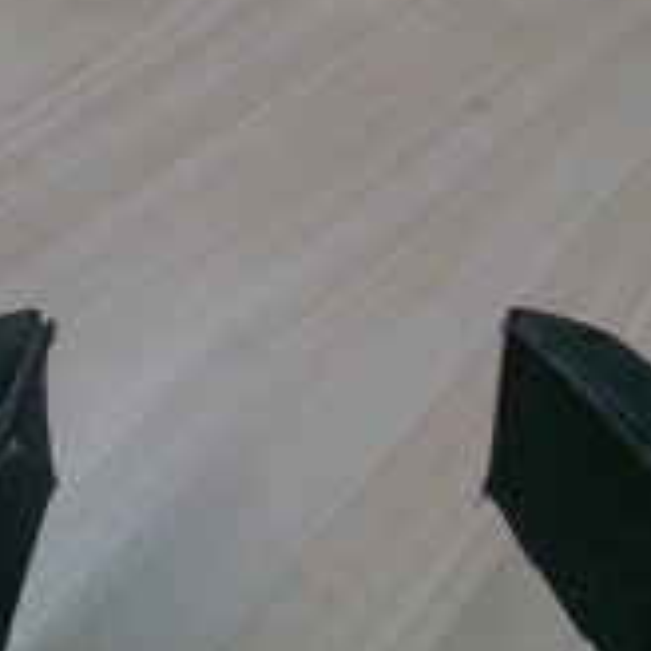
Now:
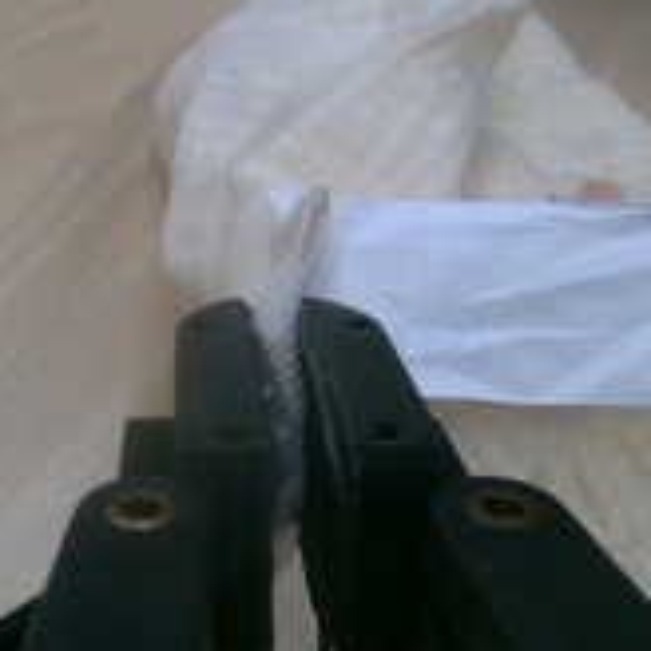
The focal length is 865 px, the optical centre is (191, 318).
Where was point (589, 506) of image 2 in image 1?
hidden
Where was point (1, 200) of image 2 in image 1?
[83, 46]
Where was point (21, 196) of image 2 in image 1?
[99, 45]
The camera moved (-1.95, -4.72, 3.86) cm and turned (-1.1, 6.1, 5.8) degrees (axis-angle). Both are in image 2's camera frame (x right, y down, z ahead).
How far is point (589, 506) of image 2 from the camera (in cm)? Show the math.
In image 1: hidden, so can't triangulate
Depth by eye ≈ 16.7 cm
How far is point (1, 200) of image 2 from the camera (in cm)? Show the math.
In image 1: (83, 46)
Lens distortion: small
Corrected for the turn = (83, 46) rotated by (1.1, -6.1, -5.8) degrees = (-42, 39)
Shift in y = 39 - 200 = -161 px
Pixels from centre = 39 - 318 = -279 px
Depth = (focal length · move down - pixels from centre · move ahead) / shift = (865 · (-4.72) - (-279) · 3.86) / (-161) = (-4082.8 - (-1076.94)) / (-161) = -3005.86 / (-161) = 18.7 cm
